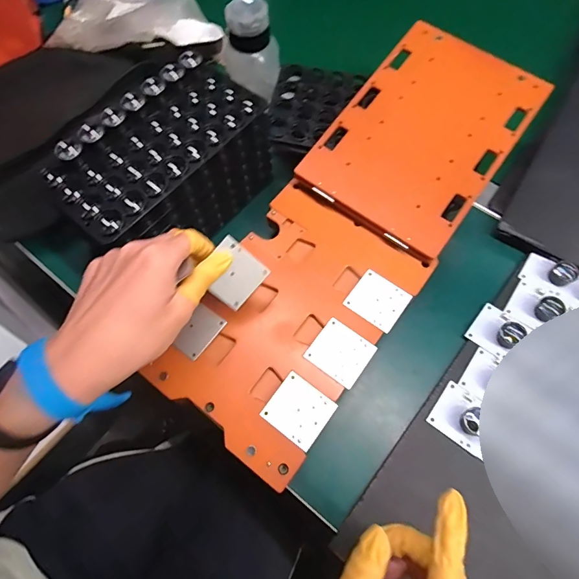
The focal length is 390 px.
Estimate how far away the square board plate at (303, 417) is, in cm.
31.2
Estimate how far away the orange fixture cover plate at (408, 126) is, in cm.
39.0
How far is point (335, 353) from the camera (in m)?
0.33
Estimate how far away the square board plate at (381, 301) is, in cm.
34.9
